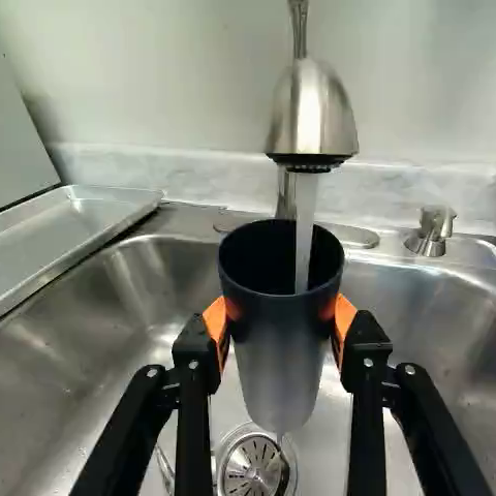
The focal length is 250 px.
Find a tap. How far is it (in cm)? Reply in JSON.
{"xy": [426, 242], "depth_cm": 33.9}
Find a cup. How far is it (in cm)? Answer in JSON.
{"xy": [253, 258], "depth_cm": 18.8}
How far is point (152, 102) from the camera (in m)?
0.428
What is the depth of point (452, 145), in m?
0.372
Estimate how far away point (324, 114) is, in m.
0.121
